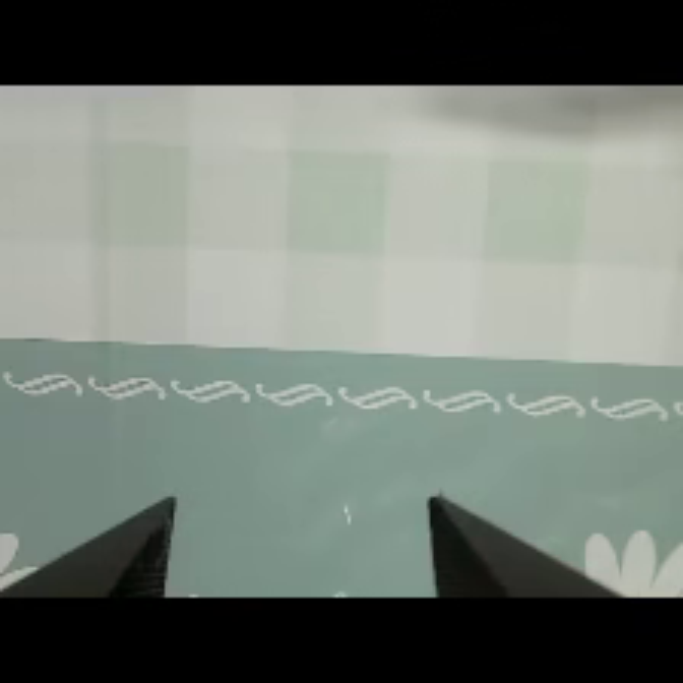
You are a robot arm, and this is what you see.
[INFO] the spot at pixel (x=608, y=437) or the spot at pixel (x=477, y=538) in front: the spot at pixel (x=477, y=538)
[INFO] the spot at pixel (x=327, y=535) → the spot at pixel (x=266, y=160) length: 16 cm
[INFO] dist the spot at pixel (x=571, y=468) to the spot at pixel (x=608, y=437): 2 cm
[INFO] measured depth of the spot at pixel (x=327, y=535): 31 cm
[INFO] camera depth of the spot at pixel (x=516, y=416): 30 cm
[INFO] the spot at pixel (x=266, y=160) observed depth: 28 cm
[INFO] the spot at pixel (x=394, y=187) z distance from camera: 28 cm
